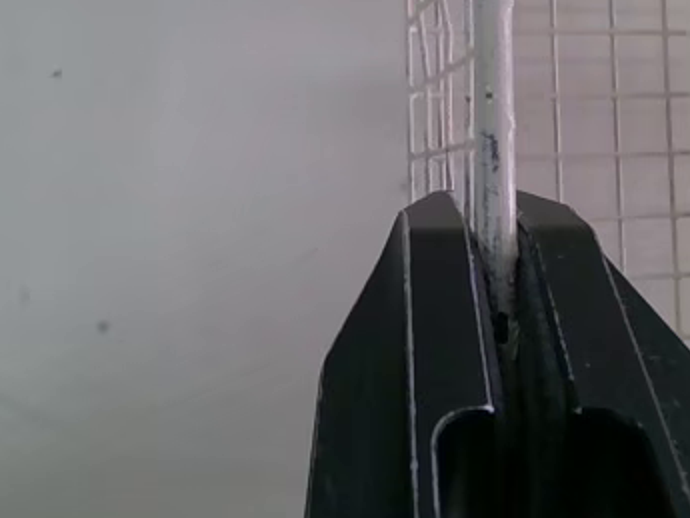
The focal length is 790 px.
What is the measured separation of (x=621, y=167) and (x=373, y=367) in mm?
141

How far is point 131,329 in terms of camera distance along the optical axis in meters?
0.19

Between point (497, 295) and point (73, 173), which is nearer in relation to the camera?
point (497, 295)

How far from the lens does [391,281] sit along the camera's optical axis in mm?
75

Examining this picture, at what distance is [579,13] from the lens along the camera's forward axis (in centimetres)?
18.6

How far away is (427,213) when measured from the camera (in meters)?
0.08

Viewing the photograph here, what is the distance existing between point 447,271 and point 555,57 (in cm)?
13.1

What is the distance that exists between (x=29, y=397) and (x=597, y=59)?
156 mm

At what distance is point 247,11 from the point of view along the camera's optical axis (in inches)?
7.17

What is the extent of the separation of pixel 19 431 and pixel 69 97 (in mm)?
76

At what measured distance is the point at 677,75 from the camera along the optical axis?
7.38 inches

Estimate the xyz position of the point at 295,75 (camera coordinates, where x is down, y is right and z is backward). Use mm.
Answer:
(-44, -12, -184)

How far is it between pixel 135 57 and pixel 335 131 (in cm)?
4.9

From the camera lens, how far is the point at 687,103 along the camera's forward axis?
0.19 m

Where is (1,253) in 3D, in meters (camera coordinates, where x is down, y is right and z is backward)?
(-0.002, -0.077, -0.183)

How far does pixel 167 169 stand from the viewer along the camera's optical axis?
0.18 m

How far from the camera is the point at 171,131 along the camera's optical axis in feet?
0.60

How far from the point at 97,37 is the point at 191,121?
0.093 ft

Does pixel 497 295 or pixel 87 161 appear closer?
pixel 497 295

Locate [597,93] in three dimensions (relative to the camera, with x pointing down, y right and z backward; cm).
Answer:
(-4.1, 6.2, -18.7)

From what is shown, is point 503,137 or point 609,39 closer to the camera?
point 503,137
